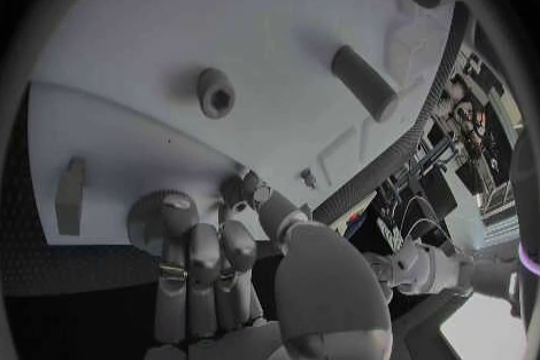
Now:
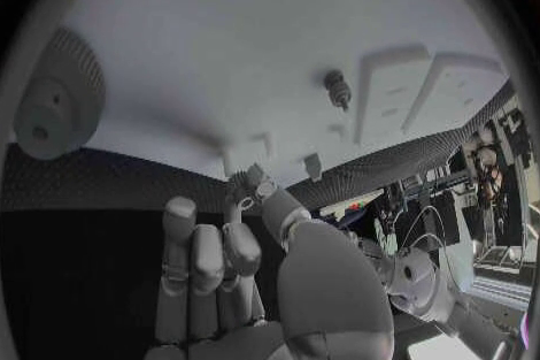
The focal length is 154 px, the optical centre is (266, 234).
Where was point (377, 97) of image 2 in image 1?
[333, 164]
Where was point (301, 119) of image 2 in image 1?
[292, 194]
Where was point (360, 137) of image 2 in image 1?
[331, 183]
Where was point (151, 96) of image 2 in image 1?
[215, 212]
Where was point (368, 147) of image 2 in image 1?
[341, 182]
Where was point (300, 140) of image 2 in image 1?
[293, 202]
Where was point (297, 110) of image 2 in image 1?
[289, 192]
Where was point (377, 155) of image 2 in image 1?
[352, 180]
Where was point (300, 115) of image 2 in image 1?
[291, 193]
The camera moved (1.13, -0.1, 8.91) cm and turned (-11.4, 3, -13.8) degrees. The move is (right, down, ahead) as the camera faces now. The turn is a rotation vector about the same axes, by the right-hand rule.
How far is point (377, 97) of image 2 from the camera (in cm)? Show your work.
Match in image 1: (333, 164)
Lens distortion: too large to triangulate
Estimated depth ≈ 8.3 cm
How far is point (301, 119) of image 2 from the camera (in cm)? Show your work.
Match in image 1: (292, 194)
Lens distortion: too large to triangulate
Estimated depth ≈ 11.3 cm
